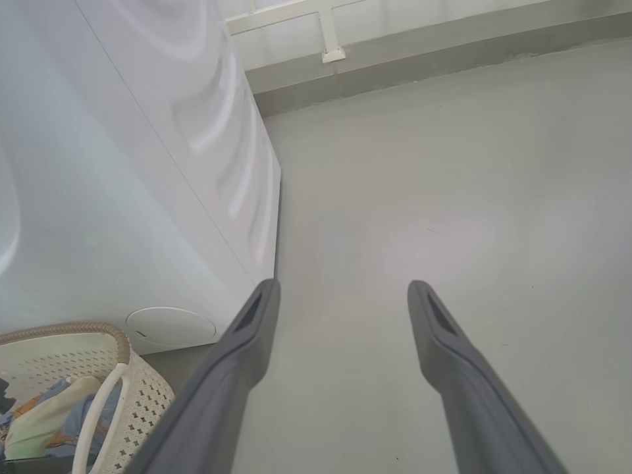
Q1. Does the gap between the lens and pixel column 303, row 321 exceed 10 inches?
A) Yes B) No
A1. A

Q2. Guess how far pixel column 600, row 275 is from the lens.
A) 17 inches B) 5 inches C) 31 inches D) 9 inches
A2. A

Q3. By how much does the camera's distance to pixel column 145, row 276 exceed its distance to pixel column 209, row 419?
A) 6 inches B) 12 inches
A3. B

